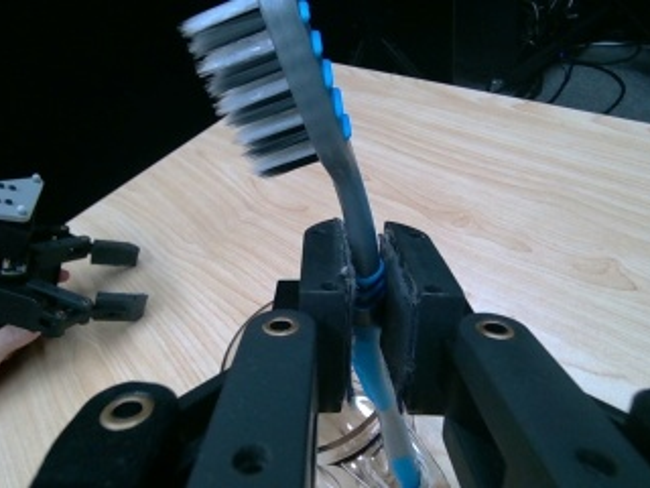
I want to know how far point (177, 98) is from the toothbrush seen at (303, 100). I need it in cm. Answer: ~91cm
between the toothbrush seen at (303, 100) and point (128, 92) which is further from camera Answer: Point (128, 92), it's more distant.
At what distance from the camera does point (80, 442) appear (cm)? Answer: 5cm, roughly.
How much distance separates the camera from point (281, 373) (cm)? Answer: Roughly 6cm.
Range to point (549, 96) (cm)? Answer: Roughly 150cm from the viewpoint.
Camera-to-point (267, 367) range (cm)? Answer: Around 6cm.
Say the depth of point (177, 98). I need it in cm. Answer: 89cm, roughly.
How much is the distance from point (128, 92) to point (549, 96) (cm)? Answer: It comes to 134cm.
